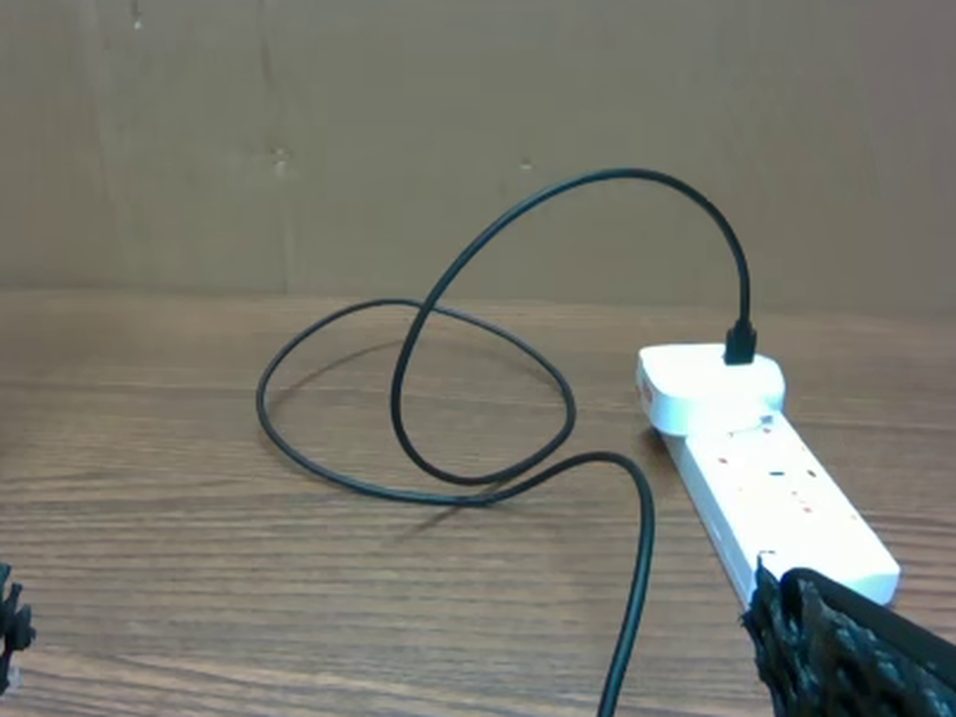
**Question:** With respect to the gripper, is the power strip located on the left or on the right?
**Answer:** right

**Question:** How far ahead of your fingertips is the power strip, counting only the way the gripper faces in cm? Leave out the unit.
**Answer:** 20.9

